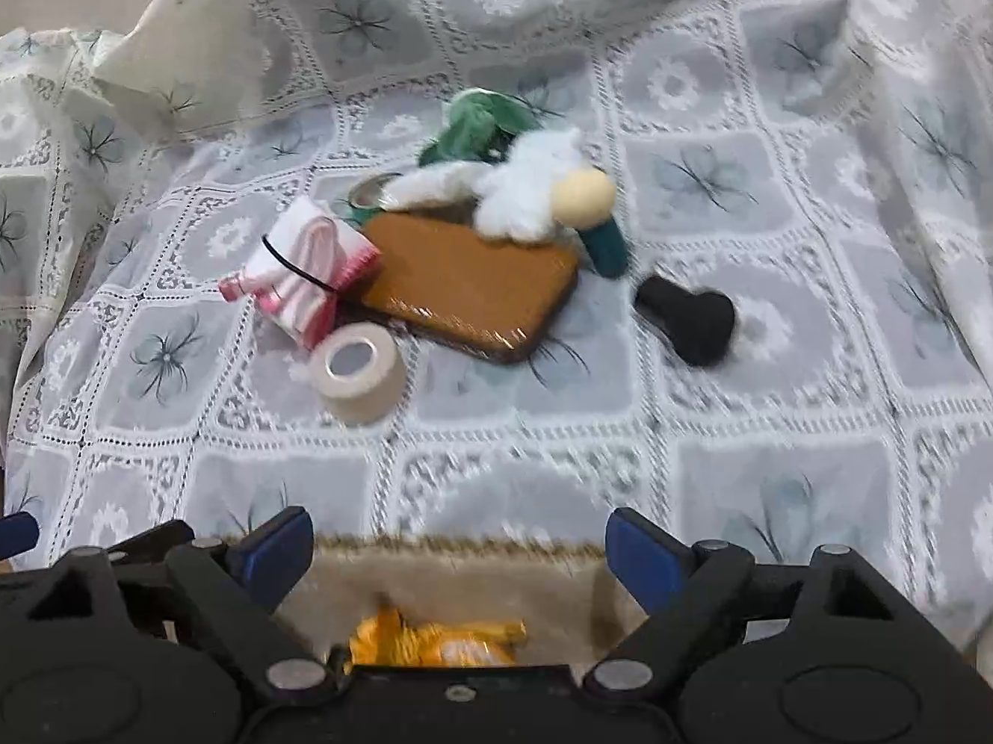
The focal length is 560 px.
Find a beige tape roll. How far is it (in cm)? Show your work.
Location: (360, 373)
Edges: (318, 395), (401, 353)
Apparent size = sqrt((401 - 318)^2 + (395 - 353)^2) = 93 px
Real size: about 4.6 cm
Depth = focal length * real size / apparent size = 560 * 4.6 / 93 = 27.7 cm
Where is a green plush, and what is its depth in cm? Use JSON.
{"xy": [476, 122], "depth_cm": 35.0}
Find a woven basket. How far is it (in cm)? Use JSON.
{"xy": [450, 548], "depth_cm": 21.7}
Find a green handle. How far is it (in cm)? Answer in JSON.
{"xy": [605, 248], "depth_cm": 29.4}
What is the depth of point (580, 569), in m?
0.199
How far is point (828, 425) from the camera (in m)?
0.216
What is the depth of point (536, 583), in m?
0.208
